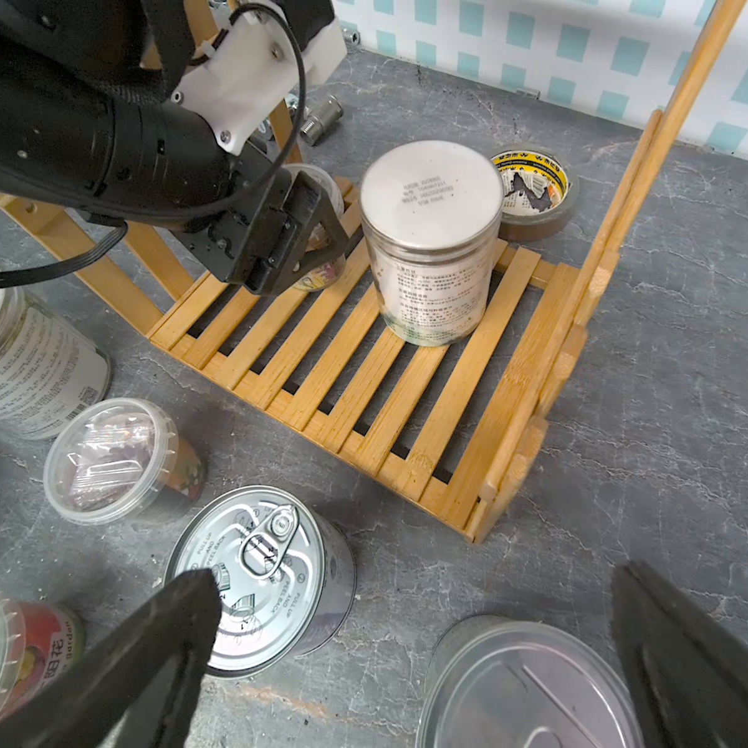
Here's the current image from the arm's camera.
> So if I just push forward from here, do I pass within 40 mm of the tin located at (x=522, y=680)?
No.
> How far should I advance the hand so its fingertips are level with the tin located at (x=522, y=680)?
21 mm.
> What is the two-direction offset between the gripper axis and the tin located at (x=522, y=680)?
Right 37 mm, then down 68 mm.
